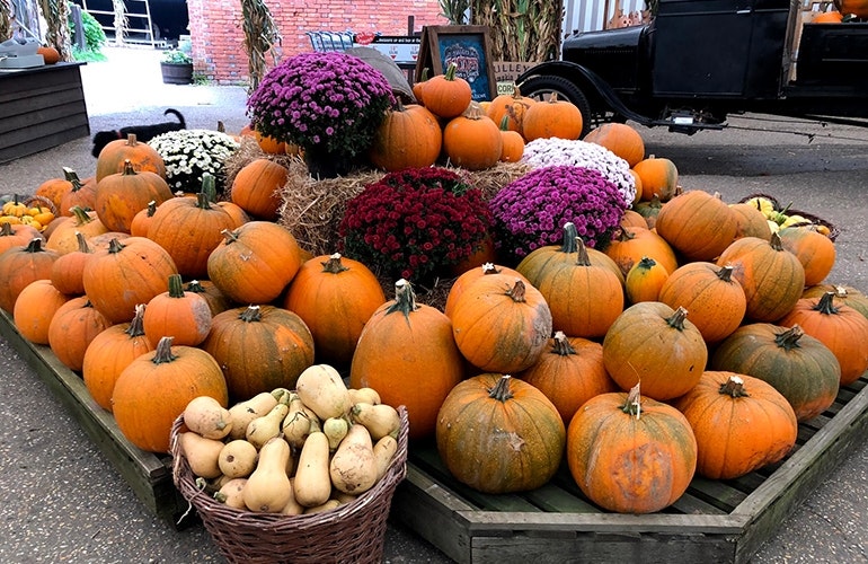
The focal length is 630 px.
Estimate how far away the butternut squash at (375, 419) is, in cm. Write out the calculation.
Edge pixels: (352, 419), (400, 419)
Real size ≈ 15.6 cm
Apparent size = 400 - 352 = 48 px
Distance = focal length * real size / apparent size = 630 * 15.6 / 48 = 204.8 cm
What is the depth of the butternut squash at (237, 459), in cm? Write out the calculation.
Edge pixels: (218, 459), (257, 459)
Real size ≈ 11.7 cm
Apparent size = 257 - 218 = 39 px
Distance = focal length * real size / apparent size = 630 * 11.7 / 39 = 189.0 cm
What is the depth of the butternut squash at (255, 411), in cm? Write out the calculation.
Edge pixels: (230, 435), (272, 394)
Real size ≈ 19.0 cm
Apparent size = sqrt((272 - 230)^2 + (435 - 394)^2) = 59 px
Distance = focal length * real size / apparent size = 630 * 19.0 / 59 = 202.9 cm
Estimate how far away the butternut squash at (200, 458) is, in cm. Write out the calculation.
Edge pixels: (199, 435), (199, 477)
Real size ≈ 12.6 cm
Apparent size = 477 - 435 = 42 px
Distance = focal length * real size / apparent size = 630 * 12.6 / 42 = 189.0 cm
